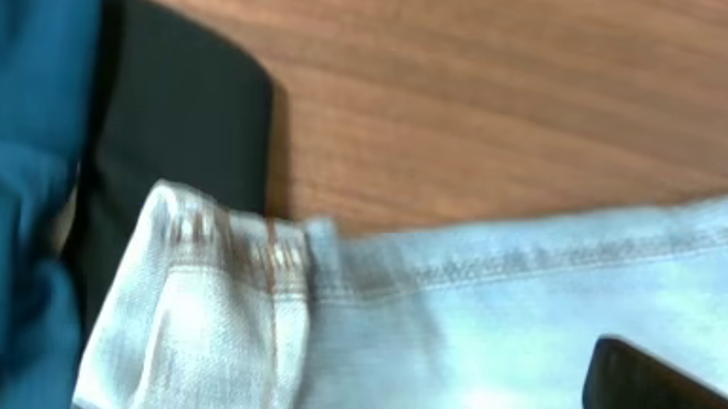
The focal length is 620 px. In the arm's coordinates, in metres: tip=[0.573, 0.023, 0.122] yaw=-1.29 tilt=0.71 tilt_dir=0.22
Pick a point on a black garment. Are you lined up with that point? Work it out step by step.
Black garment: pixel (182, 99)
Where the gripper would land if lowered straight down: (275, 338)
Offset right in the image ≈ -0.035 m
Offset up in the image ≈ 0.082 m
Image right, in the arm's axes = (cos(yaw), sin(yaw)) = (cos(-1.29), sin(-1.29)) = (0.277, -0.961)
Image up, in the arm's axes = (-sin(yaw), cos(yaw)) = (0.961, 0.277)
Move = offset right × image right + offset up × image up = -0.035 × (0.277, -0.961) + 0.082 × (0.961, 0.277) = (0.069, 0.056) m
New position = tip + move = (0.573, 0.023) + (0.069, 0.056) = (0.642, 0.079) m
Length of the move = √(0.069² + 0.056²) = 0.089 m
Lined up (within 0.02 m)? 0.089 ≥ 0.02, so no
